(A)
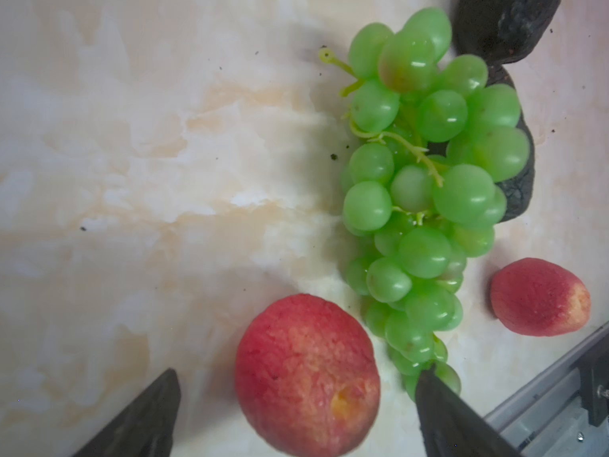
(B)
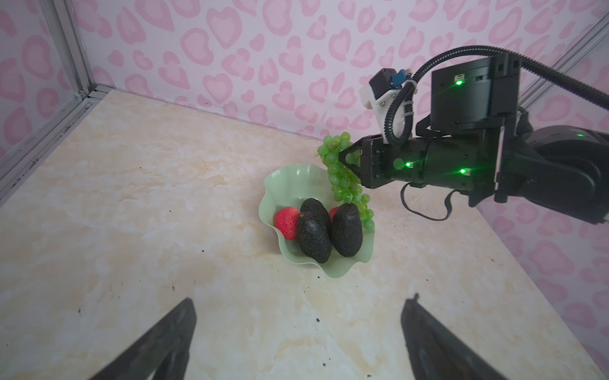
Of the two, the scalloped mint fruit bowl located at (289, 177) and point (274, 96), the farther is point (274, 96).
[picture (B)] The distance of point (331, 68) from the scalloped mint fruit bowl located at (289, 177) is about 32cm.
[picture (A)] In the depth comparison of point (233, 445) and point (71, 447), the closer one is point (71, 447).
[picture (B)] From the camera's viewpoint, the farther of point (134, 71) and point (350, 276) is point (134, 71).
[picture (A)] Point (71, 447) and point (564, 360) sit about 40cm from each other.
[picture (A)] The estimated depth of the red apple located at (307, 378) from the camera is 9cm.
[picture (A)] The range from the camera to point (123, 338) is 10cm.
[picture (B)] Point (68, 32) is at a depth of 43cm.
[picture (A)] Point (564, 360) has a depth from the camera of 28cm.
